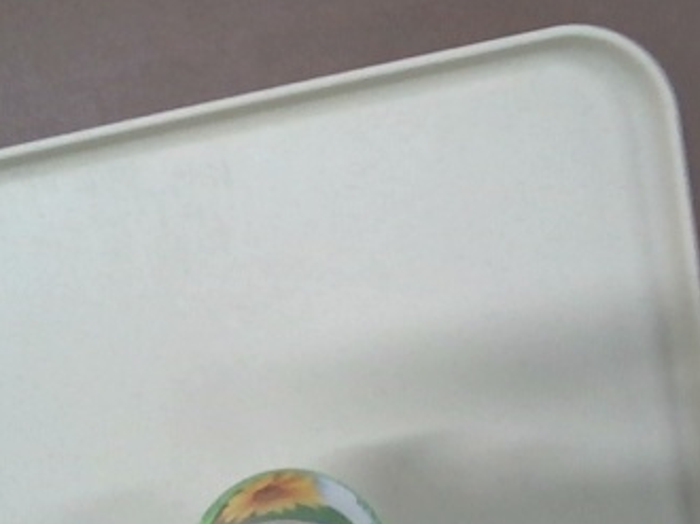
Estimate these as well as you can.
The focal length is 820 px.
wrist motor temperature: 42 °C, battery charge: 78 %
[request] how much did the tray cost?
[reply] i can't tell the tray's price from a photo.
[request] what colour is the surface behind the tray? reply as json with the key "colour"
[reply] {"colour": "brown"}
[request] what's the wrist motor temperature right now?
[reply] 42 °C
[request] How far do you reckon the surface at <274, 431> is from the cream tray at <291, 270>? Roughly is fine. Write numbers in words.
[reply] six centimetres
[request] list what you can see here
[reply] a tray, a round flower-patterned object, a brown surface
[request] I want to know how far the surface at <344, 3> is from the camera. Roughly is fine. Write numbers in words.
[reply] twenty-eight centimetres
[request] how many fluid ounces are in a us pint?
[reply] 16 fluid ounces
